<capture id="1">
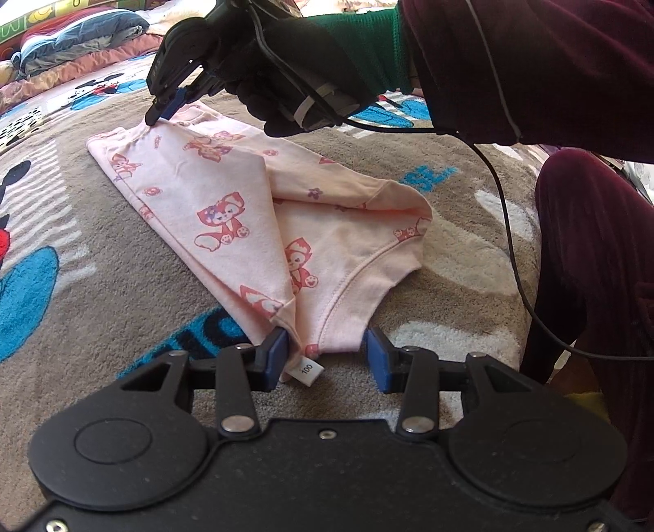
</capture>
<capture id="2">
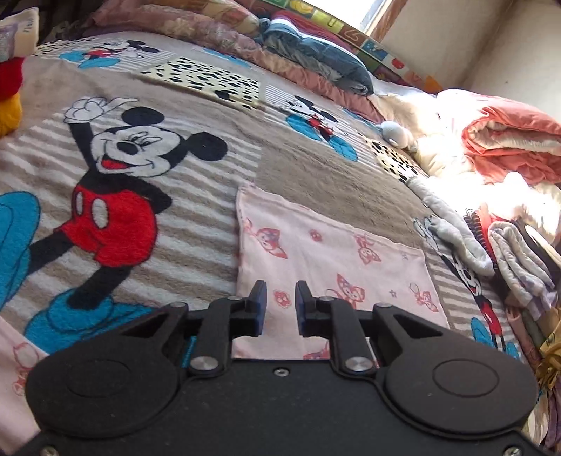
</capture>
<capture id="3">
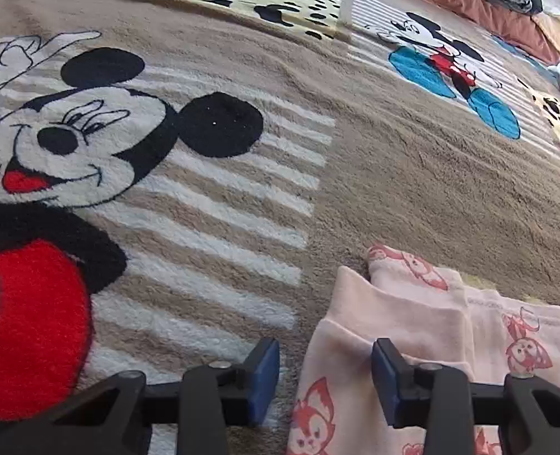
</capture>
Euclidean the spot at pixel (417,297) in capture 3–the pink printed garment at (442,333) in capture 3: 1.0 inches.
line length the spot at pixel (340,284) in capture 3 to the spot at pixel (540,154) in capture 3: 14.8 inches.
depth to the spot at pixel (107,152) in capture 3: 8.2 inches.
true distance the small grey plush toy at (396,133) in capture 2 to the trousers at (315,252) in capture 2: 32.5 inches.
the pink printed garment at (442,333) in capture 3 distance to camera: 6.7 inches.
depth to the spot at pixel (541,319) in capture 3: 8.6 inches.
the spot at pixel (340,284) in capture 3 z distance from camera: 6.7 inches.
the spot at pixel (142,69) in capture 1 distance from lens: 22.6 inches.
